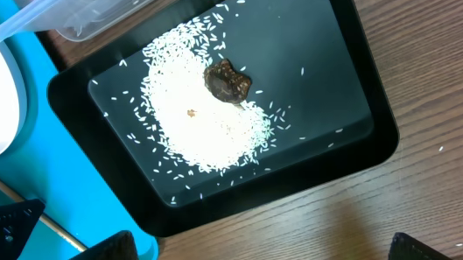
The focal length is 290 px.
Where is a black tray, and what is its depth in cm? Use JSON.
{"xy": [374, 140], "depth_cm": 27.0}
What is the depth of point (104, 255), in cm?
7.6
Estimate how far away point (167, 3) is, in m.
0.248
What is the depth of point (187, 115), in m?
0.286
